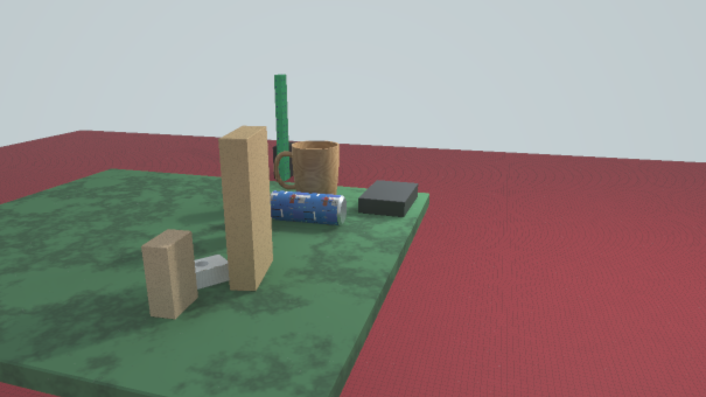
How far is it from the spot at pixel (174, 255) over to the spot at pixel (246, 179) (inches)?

4.8

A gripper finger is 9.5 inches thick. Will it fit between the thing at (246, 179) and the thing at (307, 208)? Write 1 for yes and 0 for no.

0

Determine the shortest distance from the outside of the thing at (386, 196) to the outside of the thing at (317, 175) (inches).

2.3

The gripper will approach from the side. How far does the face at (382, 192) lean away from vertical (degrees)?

90

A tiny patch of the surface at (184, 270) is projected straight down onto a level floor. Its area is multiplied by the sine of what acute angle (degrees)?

0

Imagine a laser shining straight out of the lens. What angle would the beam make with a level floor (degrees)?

17

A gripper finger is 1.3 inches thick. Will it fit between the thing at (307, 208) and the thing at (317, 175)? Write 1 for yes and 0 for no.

1

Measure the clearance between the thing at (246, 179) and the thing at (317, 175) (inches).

10.0

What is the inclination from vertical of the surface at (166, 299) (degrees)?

0

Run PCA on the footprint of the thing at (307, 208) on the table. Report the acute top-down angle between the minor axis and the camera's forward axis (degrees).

14

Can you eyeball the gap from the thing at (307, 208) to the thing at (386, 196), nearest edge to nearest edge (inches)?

1.9

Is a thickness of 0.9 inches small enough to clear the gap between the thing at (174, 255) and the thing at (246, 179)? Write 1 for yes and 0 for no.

1

